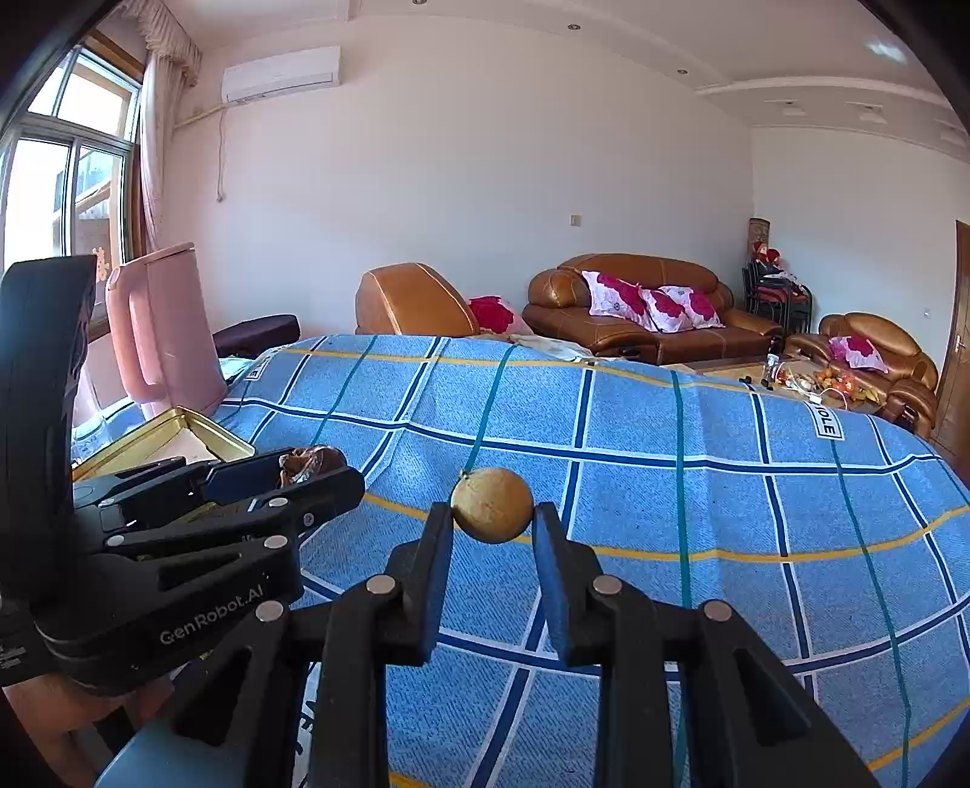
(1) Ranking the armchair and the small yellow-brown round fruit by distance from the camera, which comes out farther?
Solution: The armchair
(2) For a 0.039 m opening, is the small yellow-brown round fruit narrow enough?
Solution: Yes
